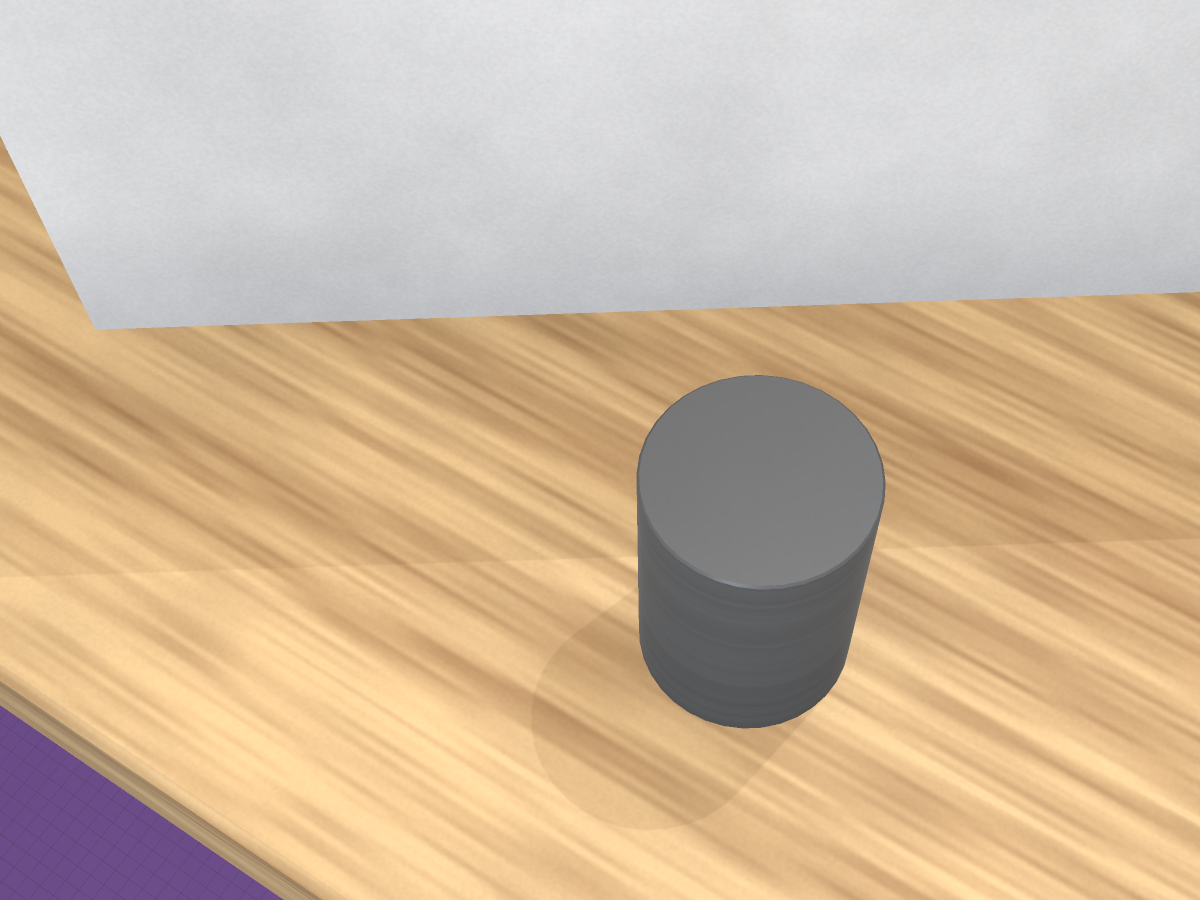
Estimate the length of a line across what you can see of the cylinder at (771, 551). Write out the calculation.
Real size ≈ 3.4 cm
Opposite edges: (638, 551), (871, 551)
Size in the image = 871 - 638 = 233 px
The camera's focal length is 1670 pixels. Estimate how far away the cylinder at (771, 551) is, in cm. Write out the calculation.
Depth = focal length × real size / size in the image = 1670 × 3.4 / 233 = 24.4 cm
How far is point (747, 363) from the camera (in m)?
0.31
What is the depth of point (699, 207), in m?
0.29
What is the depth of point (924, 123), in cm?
27.5
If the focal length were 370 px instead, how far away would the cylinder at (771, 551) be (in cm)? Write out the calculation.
Depth = focal length × real size / size in the image = 370 × 3.4 / 233 = 5.4 cm
